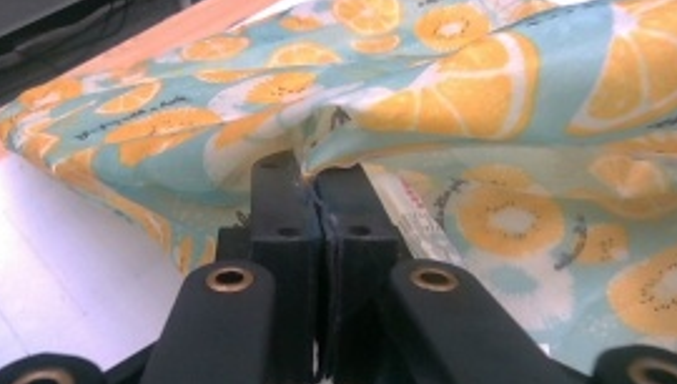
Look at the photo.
In this image, the depth of the cloth at (x=517, y=71) is roughly 12.0 cm.
From the viewpoint of this photo, pixel (x=437, y=116) is 11.8 cm away.
Looking through the camera, pixel (x=628, y=126) is about 12.8 cm away.
In this photo, of pixel (x=527, y=217) and pixel (x=352, y=184), the more distant one is pixel (x=527, y=217).
In the comparison between pixel (x=294, y=207) and pixel (x=156, y=69), the closer to the camera is pixel (x=294, y=207).
From where the picture was taken, pixel (x=435, y=38) is about 37.6 cm away.
